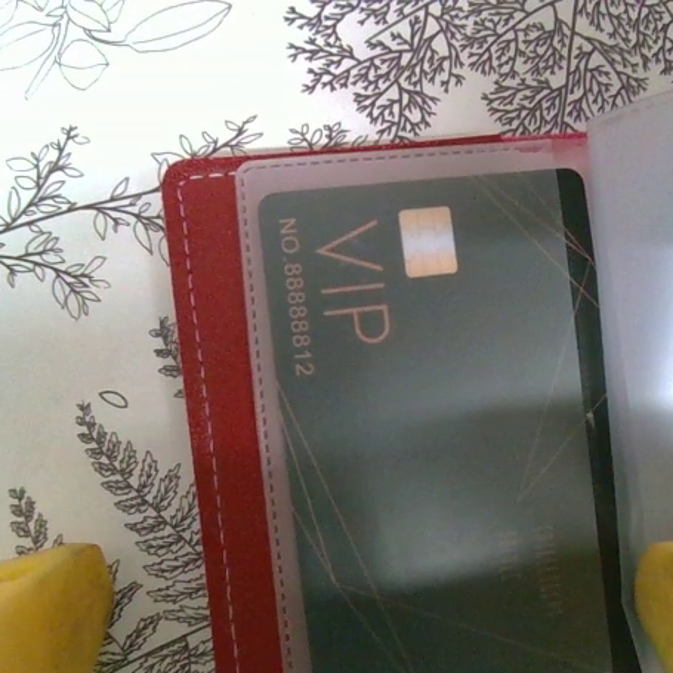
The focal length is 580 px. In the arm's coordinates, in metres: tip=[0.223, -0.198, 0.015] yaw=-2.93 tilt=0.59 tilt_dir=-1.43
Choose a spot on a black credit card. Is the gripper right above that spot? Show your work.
Black credit card: pixel (453, 444)
Spot straight below the gripper: (394, 566)
Error right in the picture: about 0.009 m
Error up in the picture: about 0.019 m
Picture right, in the arm's axes = (cos(yaw), sin(yaw)) = (cos(-2.93), sin(-2.93)) = (-0.978, -0.210)
Picture up, in the arm's axes = (-sin(yaw), cos(yaw)) = (0.210, -0.978)
Move = error right * picture right + error up * picture up = 0.009 * (-0.978, -0.210) + 0.019 * (0.210, -0.978) = (-0.005, -0.020) m
Target = tip + move = (0.223, -0.198) + (-0.005, -0.020) = (0.218, -0.218) m
Distance to move = sqrt((-0.005)^2 + (-0.020)^2) = 0.021 m
Lined up (within 0.02 m)? 0.021 >= 0.02, so no
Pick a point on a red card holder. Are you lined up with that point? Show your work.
Red card holder: pixel (209, 444)
Spot straight below the gripper: (394, 566)
Error right in the picture: about -0.031 m
Error up in the picture: about 0.020 m
Picture right, in the arm's axes = (cos(yaw), sin(yaw)) = (cos(-2.93), sin(-2.93)) = (-0.978, -0.210)
Picture up, in the arm's axes = (-sin(yaw), cos(yaw)) = (0.210, -0.978)
Move = error right * picture right + error up * picture up = -0.031 * (-0.978, -0.210) + 0.020 * (0.210, -0.978) = (0.035, -0.013) m
Target = tip + move = (0.223, -0.198) + (0.035, -0.013) = (0.258, -0.211) m
Distance to move = sqrt(0.035^2 + (-0.013)^2) = 0.037 m
Lined up (within 0.02 m)? 0.037 >= 0.02, so no
